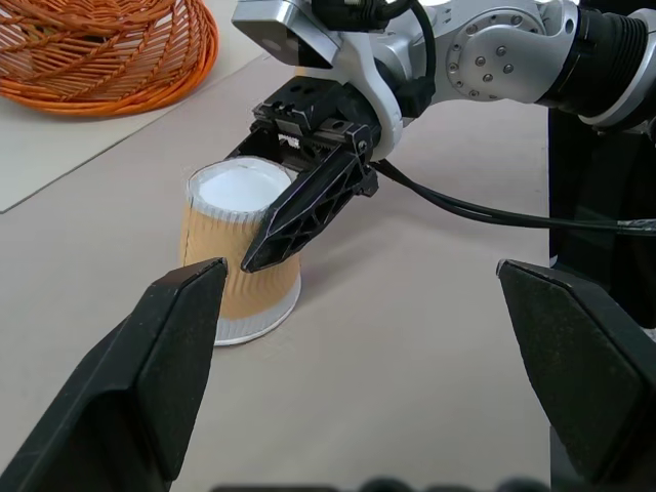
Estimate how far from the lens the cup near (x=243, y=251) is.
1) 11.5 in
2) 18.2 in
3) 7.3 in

3

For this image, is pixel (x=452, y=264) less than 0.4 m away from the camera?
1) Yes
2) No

1

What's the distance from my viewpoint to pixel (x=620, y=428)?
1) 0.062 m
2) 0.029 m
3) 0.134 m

1

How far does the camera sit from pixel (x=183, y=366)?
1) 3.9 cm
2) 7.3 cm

2

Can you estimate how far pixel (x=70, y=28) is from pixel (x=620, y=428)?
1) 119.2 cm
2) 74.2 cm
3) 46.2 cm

3

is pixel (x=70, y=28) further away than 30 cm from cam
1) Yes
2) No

1

